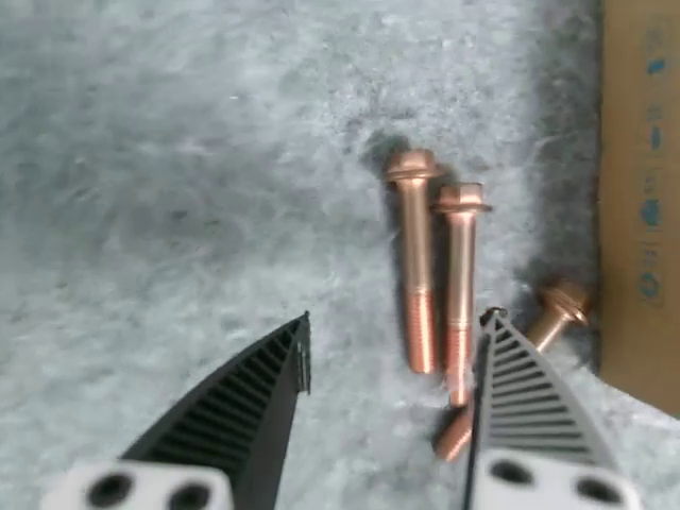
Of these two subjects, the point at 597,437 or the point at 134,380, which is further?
the point at 134,380

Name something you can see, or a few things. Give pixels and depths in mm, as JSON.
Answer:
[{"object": "slanted bolt", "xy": [558, 308], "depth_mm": 163}, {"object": "cardboard box", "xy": [638, 159], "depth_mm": 156}, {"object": "table", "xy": [160, 159], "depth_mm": 163}]

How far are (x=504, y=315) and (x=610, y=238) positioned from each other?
0.149 feet

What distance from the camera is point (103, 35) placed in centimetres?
16.2

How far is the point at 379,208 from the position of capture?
0.169 metres

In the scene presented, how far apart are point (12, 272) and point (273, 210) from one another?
0.088 m

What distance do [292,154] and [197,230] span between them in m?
0.042

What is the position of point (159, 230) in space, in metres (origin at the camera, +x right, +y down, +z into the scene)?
(-0.061, -0.008, 0.163)

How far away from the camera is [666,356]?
14.4 cm

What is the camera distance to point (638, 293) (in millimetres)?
156

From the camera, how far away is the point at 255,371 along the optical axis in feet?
0.349

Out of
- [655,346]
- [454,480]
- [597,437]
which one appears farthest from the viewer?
[454,480]

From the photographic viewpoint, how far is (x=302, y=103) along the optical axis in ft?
0.548

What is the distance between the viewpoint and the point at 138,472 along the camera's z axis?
0.072 m

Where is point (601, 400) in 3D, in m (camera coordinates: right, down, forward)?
(0.096, 0.053, 0.177)

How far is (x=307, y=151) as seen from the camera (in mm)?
167

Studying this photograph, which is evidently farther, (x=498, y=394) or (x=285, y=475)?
(x=285, y=475)
